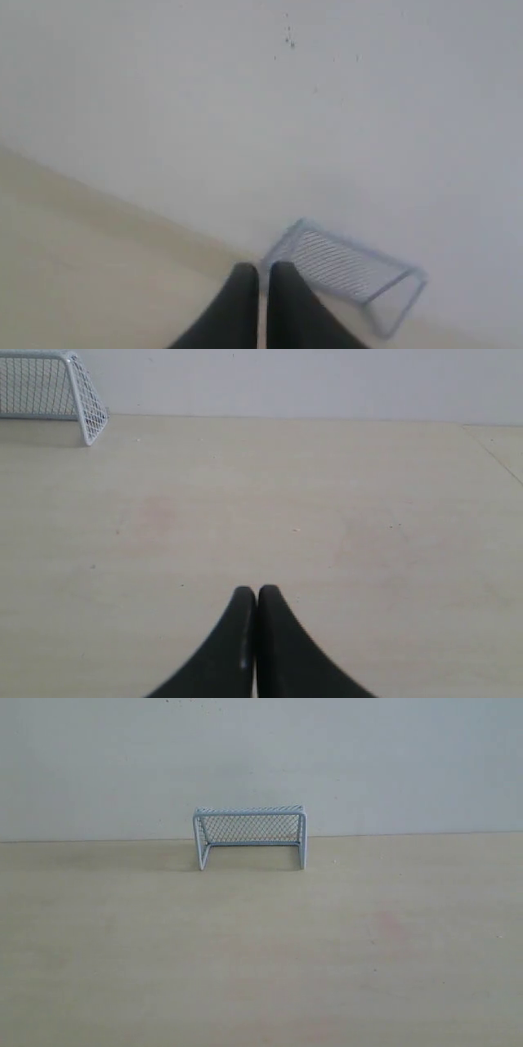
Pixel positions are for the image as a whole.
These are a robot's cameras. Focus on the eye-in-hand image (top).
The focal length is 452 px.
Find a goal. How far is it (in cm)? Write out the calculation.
Position in the image: (350, 271)
Edge pixels: (271, 246), (410, 308)
Size in the image = √((410 − 271)² + (308 − 246)²) = 152 px
Actual size ≈ 22.9 cm
Distance from the camera = focal length × actual size / size in the image = 452 × 22.9 / 152 = 68.1 cm
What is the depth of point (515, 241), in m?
0.763
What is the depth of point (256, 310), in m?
0.089
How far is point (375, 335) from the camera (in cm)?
66.9
